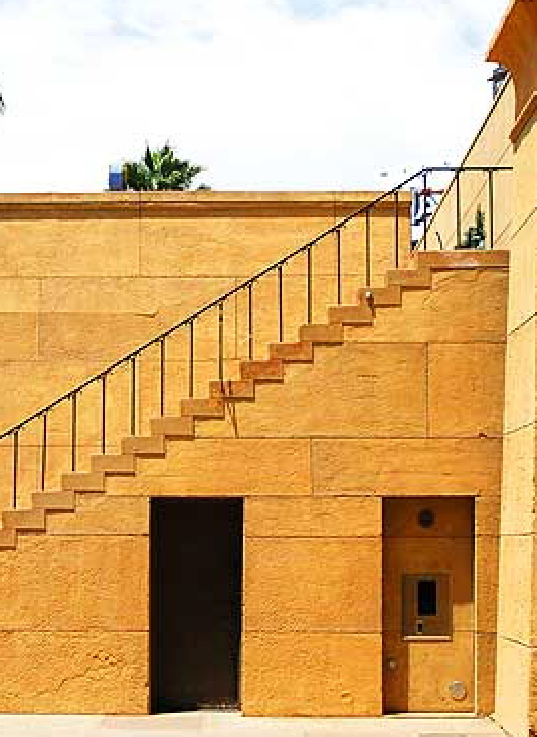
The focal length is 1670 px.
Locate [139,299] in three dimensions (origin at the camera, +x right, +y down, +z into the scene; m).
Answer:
(-1.53, -0.82, 19.76)

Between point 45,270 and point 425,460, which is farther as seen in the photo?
point 45,270

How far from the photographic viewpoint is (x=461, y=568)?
56.0 ft

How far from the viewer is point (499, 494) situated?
16783 millimetres

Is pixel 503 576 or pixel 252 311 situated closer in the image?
pixel 503 576

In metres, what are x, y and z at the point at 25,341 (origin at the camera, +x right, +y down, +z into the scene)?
(-2.89, -0.32, 19.73)

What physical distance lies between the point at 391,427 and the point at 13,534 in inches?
156

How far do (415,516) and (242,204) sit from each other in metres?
4.79

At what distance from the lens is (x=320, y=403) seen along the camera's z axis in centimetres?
1684

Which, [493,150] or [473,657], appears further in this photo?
[493,150]

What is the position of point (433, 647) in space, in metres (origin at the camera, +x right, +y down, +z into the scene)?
(1.65, 2.79, 16.89)

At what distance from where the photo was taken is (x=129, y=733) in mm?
15478

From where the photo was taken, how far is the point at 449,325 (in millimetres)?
16923

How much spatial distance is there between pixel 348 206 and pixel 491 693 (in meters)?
6.15

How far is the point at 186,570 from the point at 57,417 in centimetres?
304

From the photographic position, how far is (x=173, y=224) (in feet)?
65.1

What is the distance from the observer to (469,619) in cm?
1692

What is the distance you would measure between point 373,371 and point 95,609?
367 centimetres

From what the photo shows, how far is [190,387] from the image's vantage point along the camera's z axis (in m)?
19.4

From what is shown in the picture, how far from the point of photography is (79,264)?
19806 mm

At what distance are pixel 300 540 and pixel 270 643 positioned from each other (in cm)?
105
